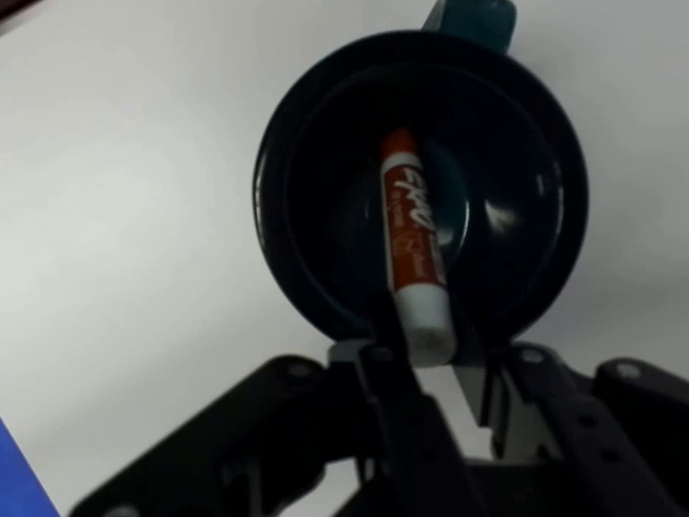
Input: Need to know the nearer one: the red marker at <408, 219> or point <35, 246>.
Output: Of point <35, 246> and the red marker at <408, 219>, the one nearer the lens is the red marker at <408, 219>.
Input: Please tell me the depth of point <261, 314> as seen from the camera. A rough figure will do.
Output: The distance from the camera to point <261, 314> comes out to 26 cm.
Input: Please determine how far apart the red marker at <408, 219> and point <529, 415> are. A rough figure will do.
Output: The Euclidean distance from the red marker at <408, 219> to point <529, 415> measures 8 cm.
Input: Check whether point <351, 84> lies at a greater depth than point <45, 317>. Yes or no?
Output: no
Input: In terms of distance to the camera, which is greater: point <378, 408> or point <661, 281>?
Output: Ranking point <378, 408> and point <661, 281> by depth, the farther comes out as point <661, 281>.
